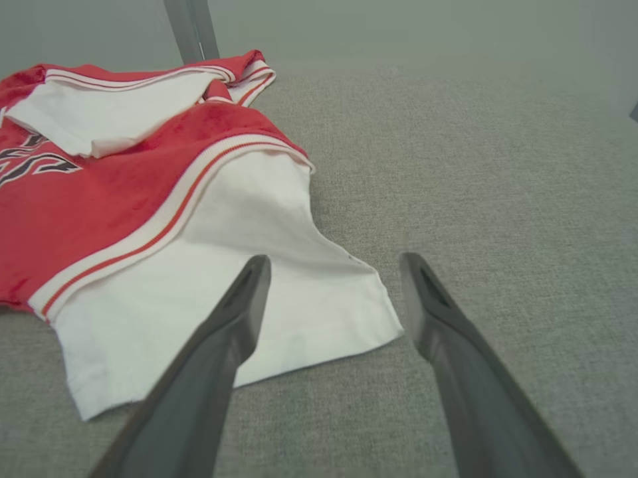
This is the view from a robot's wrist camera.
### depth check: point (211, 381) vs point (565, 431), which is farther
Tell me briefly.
Point (565, 431), I'd say.

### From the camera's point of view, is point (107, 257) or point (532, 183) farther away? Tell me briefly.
Probably point (532, 183).

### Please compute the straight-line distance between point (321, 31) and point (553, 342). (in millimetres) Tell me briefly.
~559 mm

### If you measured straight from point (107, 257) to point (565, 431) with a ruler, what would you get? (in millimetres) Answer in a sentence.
It's about 205 mm.

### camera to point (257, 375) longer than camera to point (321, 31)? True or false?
false

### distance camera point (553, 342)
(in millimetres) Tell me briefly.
Estimated at 137 mm.

